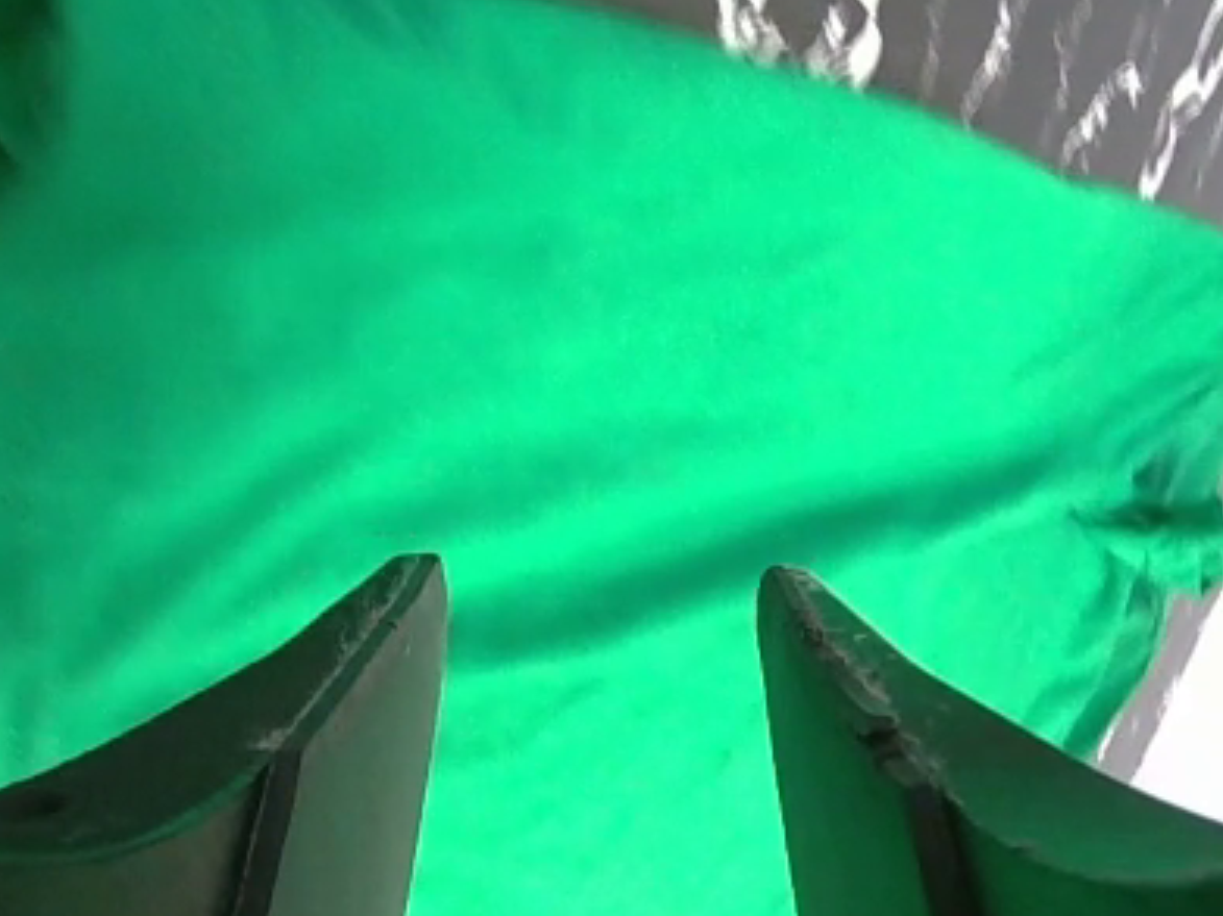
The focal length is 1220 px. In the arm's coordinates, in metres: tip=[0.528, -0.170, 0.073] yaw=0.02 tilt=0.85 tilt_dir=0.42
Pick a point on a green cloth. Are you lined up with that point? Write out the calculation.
Green cloth: at (292, 273)
Where the gripper would land if it went straight down: (337, 413)
Gap right in the image: about -0.005 m
Gap up in the image: about 0.024 m
Image right, in the arm's axes = (cos(yaw), sin(yaw)) = (cos(0.02), sin(0.02)) = (1.000, 0.020)
Image up, in the arm's axes = (-sin(yaw), cos(yaw)) = (-0.020, 1.000)
Move = gap right * image right + gap up * image up = -0.005 * (1.000, 0.020) + 0.024 * (-0.020, 1.000) = (-0.005, 0.024) m
Target = tip + move = (0.528, -0.170) + (-0.005, 0.024) = (0.523, -0.146) m
Length of the move = sqrt((-0.005)^2 + 0.024^2) = 0.025 m
Lined up (within 0.02 m)? 0.025 >= 0.02, so no
